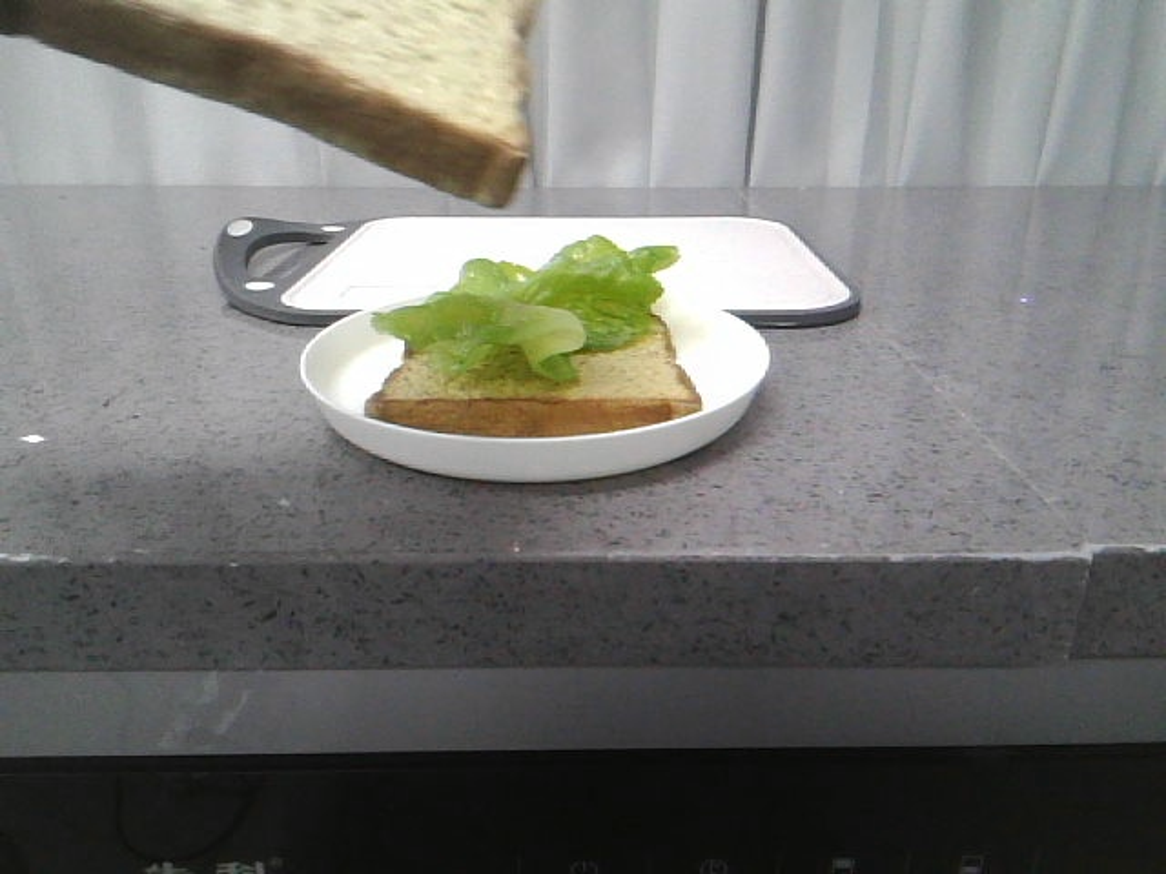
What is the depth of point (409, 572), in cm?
25.9
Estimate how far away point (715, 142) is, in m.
0.83
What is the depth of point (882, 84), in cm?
83.8
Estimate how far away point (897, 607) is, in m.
0.27
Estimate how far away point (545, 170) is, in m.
0.85
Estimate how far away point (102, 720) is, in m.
0.30
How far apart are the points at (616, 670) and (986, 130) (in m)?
0.77
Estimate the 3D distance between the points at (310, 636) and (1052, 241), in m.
0.83
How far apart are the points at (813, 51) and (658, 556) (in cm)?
69.1
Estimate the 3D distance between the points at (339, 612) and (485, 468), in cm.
6.2
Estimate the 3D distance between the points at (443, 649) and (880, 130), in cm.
75.3
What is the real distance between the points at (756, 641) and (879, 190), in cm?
70.3
